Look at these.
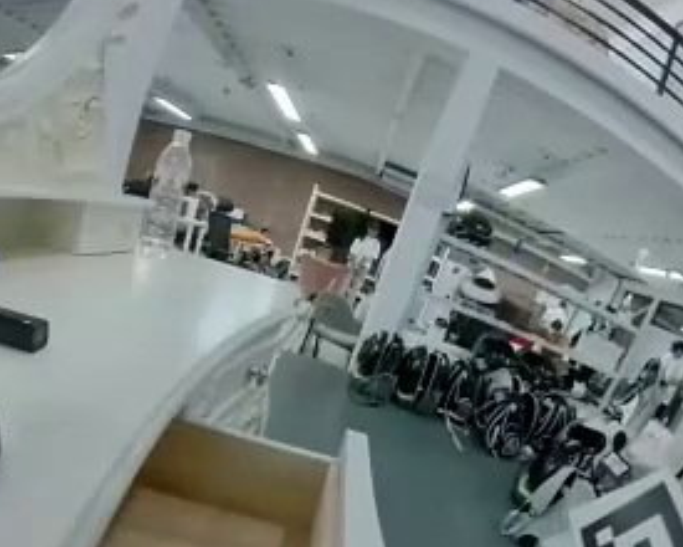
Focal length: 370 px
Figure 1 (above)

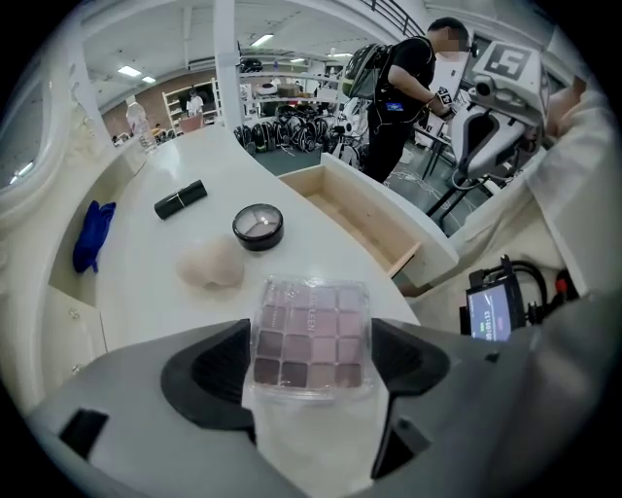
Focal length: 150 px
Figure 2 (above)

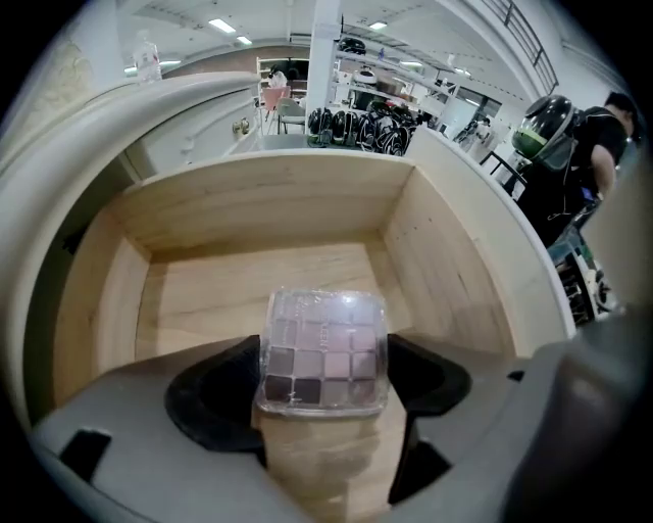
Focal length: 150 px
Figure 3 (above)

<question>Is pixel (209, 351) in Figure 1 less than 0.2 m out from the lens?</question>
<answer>No.</answer>
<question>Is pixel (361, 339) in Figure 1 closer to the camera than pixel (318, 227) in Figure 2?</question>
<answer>No.</answer>
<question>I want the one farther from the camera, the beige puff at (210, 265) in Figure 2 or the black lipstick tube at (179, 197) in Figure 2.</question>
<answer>The black lipstick tube.</answer>
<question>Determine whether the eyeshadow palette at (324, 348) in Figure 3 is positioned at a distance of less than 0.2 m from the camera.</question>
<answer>Yes.</answer>
